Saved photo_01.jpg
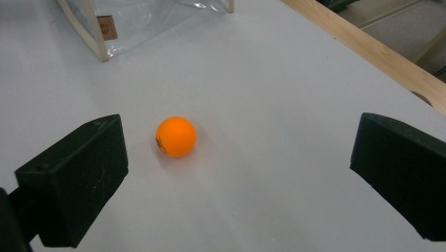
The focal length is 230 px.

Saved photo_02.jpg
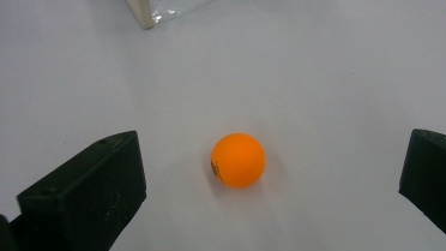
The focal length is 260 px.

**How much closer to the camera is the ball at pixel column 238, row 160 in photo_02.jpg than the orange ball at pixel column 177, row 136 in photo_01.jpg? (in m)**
0.039 m.

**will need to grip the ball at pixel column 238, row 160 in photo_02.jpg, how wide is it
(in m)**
0.038 m.

